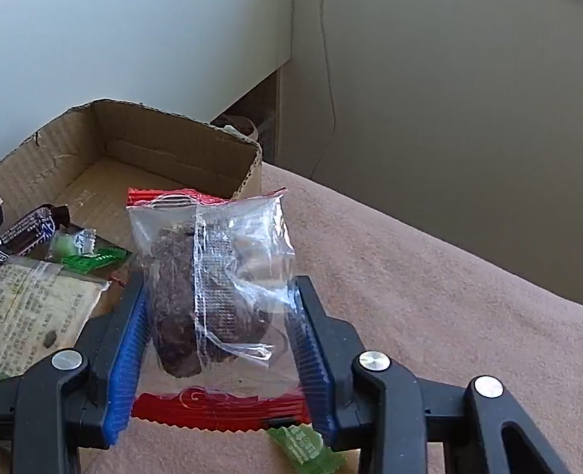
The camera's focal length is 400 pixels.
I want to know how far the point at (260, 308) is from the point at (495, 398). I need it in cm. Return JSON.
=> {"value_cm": 6.1}
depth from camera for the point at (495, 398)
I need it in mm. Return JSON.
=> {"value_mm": 72}
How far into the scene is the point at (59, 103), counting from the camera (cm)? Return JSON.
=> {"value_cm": 32.4}
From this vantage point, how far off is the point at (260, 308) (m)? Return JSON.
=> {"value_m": 0.100}
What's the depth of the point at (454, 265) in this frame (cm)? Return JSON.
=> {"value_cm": 28.0}
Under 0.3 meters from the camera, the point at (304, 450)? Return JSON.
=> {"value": true}
